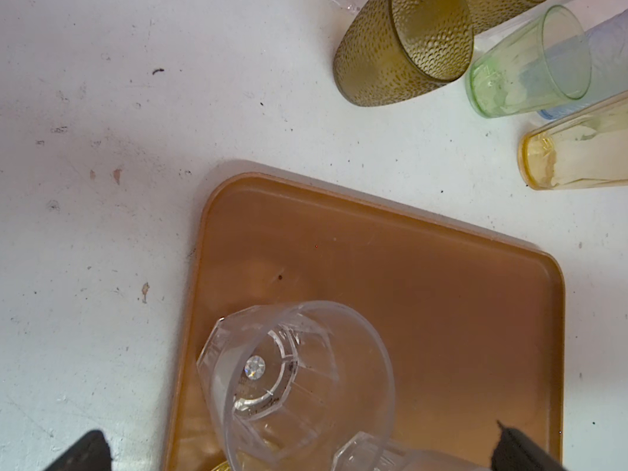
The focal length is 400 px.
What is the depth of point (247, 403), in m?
0.241
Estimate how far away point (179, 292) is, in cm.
23.7
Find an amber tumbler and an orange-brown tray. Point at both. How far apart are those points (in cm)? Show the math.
Amber tumbler: at (402, 50), depth ≈ 23.6 cm
Orange-brown tray: at (461, 296), depth ≈ 34.9 cm
Gap across the image ≈ 17.4 cm
Depth gap = 34.9 - 23.6 = 11.3 cm
Distance = sqrt(gap across the image^2 + depth gap^2) = sqrt(17.4^2 + 11.3^2) = 20.7 cm
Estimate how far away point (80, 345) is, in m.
0.210
